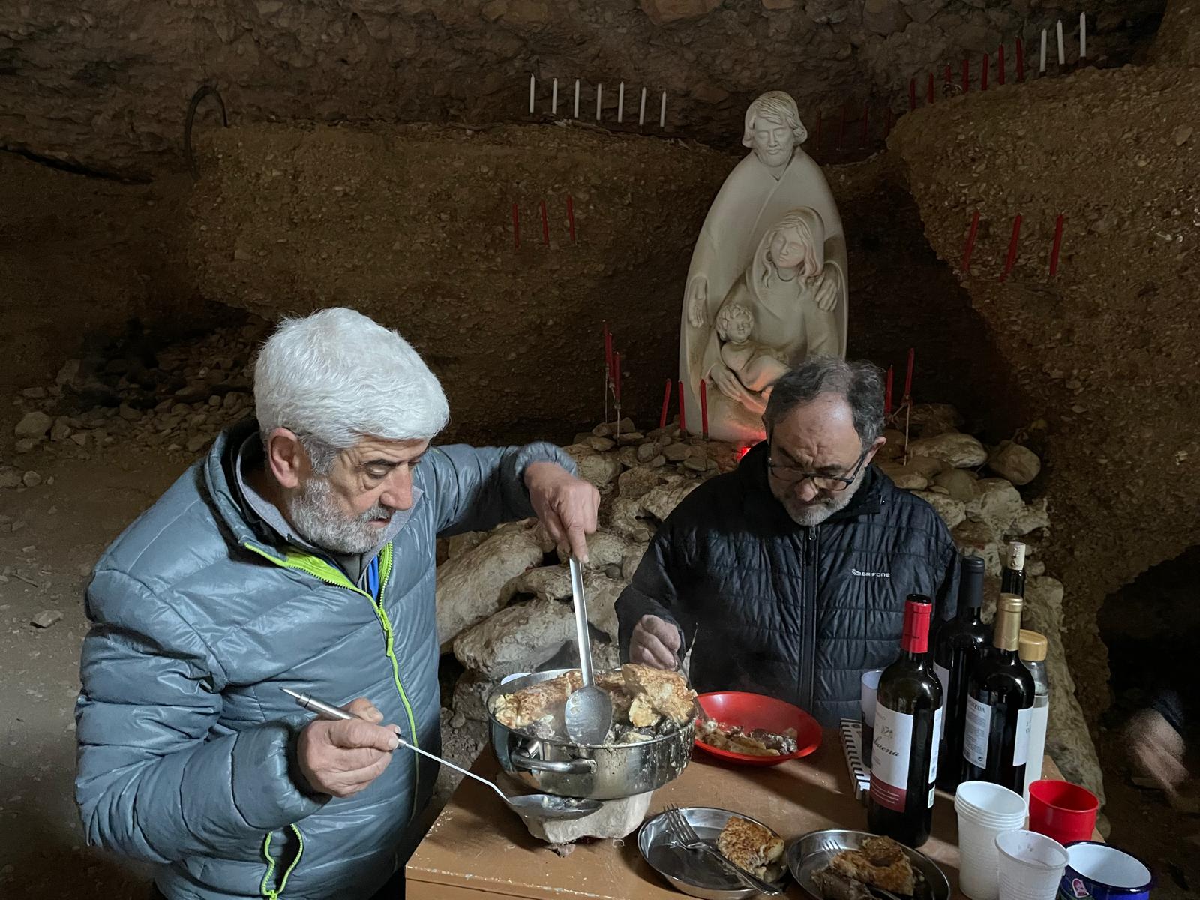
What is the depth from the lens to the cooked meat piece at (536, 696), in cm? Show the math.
Edges: (493, 716), (581, 683)
Actual span across the line of sight ≈ 15.8 cm
Span in pixels = sqrt((581 - 493)^2 + (716 - 683)^2) = 94 px
Focal length ≈ 900 px
Distance from the camera = focal length * actual span / span in pixels = 900 * 15.8 / 94 = 151.3 cm
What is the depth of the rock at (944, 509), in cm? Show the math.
Edges: (920, 491), (956, 527)
Actual span across the line of sight ≈ 22.3 cm
Span in pixels = sqrt((956 - 920)^2 + (527 - 491)^2) = 51 px
Distance from the camera = focal length * actual span / span in pixels = 900 * 22.3 / 51 = 393.5 cm
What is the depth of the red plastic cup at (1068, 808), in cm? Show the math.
Edges: (1028, 811), (1098, 811)
Actual span across the line of sight ≈ 10.5 cm
Span in pixels = 1098 - 1028 = 70 px
Distance from the camera = focal length * actual span / span in pixels = 900 * 10.5 / 70 = 135.0 cm
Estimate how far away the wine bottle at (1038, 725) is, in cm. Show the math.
Edges: (1023, 629), (1028, 799)
Actual span across the line of sight ≈ 27.3 cm
Span in pixels = sqrt((1028 - 1023)^2 + (799 - 629)^2) = 170 px
Distance from the camera = focal length * actual span / span in pixels = 900 * 27.3 / 170 = 144.5 cm
